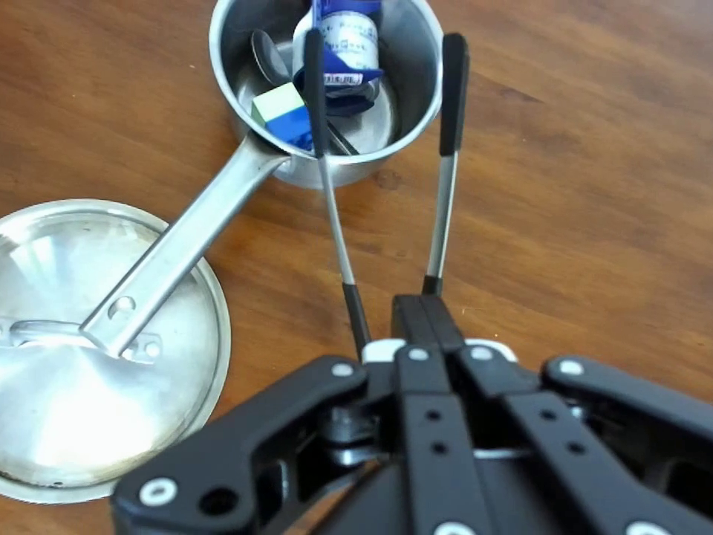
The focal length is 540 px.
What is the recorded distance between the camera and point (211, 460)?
0.090 meters

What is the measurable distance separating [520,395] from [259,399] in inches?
1.99

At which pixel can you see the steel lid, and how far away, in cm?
(64, 415), 33.2 cm

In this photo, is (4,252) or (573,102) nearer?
(4,252)

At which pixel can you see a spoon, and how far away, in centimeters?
[267,56], 38.7 centimeters

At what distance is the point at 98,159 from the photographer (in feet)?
1.235

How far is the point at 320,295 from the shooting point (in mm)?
392

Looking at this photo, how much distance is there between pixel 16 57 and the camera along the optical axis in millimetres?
380

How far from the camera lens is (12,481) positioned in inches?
12.46

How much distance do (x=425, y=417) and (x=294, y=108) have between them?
284 mm

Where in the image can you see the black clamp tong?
[454, 97]

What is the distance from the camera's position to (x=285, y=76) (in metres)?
0.395

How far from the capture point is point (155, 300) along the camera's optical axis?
0.875 feet

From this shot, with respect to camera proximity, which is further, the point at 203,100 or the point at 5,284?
the point at 203,100

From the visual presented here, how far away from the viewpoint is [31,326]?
30.1cm

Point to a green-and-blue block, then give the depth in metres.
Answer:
(285,112), 0.344 metres

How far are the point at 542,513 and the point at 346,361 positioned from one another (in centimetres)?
5.1

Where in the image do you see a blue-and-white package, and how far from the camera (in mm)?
[350, 40], 355 mm

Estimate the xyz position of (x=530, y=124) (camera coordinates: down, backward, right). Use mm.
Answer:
(-121, -472, 146)

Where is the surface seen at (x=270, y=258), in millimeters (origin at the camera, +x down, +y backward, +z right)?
(-6, -389, -62)

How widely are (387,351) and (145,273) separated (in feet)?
0.564

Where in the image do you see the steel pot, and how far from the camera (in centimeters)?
[305,173], 36.8 centimeters

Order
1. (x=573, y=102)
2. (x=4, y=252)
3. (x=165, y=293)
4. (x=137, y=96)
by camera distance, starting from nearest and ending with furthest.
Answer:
(x=165, y=293), (x=4, y=252), (x=137, y=96), (x=573, y=102)
